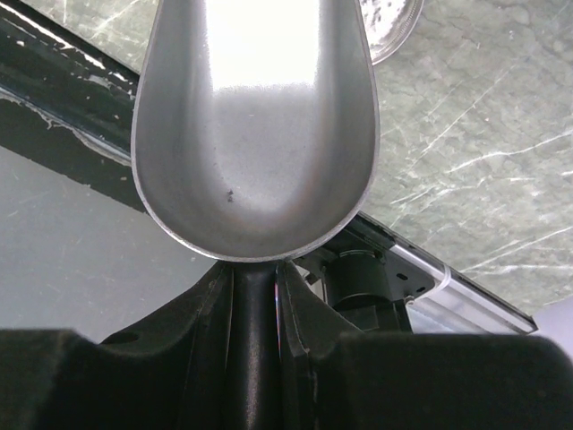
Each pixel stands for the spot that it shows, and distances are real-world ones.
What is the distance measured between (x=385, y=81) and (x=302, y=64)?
0.514 ft

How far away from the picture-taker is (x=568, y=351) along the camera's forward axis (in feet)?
1.582

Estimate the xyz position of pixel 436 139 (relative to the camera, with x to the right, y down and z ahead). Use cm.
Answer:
(12.4, -6.3, 32.6)

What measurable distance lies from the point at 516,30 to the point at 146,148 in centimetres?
26.7

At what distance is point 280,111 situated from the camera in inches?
6.18

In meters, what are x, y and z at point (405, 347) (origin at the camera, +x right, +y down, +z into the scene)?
(0.010, 0.011, 0.033)

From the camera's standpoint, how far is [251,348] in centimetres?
10.6

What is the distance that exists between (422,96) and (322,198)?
0.194 m

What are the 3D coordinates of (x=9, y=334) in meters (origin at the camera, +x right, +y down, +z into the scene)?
(-0.024, 0.011, 0.033)

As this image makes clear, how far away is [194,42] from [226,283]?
0.322ft

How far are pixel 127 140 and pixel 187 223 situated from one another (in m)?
0.218

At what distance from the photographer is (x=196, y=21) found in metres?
0.149

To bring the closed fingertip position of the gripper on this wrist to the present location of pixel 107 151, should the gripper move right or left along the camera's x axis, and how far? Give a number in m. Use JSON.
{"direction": "left", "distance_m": 0.139}

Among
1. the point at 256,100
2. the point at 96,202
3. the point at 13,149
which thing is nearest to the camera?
the point at 256,100

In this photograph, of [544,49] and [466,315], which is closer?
[544,49]

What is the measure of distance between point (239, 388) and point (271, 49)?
12.4 cm

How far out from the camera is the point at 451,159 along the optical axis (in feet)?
1.113

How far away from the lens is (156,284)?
1.461 feet

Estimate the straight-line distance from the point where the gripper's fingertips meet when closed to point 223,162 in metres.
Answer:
0.042

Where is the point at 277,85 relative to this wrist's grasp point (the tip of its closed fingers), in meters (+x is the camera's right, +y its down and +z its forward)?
(0.008, -0.070, 0.007)

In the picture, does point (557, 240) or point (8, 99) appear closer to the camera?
point (8, 99)

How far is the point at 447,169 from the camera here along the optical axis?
0.347 metres

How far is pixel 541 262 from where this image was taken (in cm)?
43.6

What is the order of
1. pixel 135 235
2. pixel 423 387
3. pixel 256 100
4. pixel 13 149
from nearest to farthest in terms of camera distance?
pixel 423 387 < pixel 256 100 < pixel 13 149 < pixel 135 235

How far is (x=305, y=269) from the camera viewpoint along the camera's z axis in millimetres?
420

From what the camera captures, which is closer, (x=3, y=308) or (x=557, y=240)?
(x=557, y=240)

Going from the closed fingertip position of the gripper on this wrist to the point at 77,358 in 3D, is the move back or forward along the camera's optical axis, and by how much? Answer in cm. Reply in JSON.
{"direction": "back", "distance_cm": 11.6}
